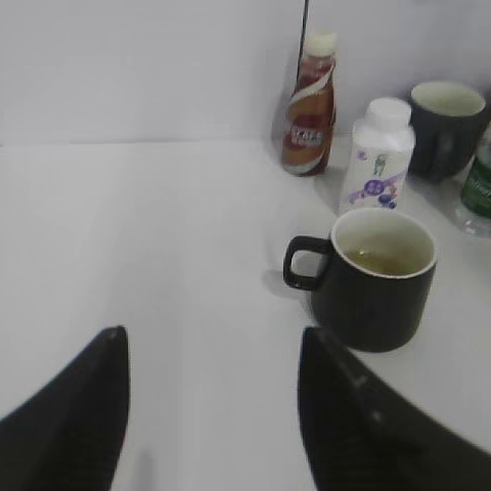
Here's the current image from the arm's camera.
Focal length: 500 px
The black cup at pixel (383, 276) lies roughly 27.9 cm from the fingertips.
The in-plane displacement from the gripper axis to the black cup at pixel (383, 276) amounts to 12.9 cm right and 9.2 cm down.
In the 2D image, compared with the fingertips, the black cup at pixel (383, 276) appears higher.
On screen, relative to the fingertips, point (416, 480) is lower.
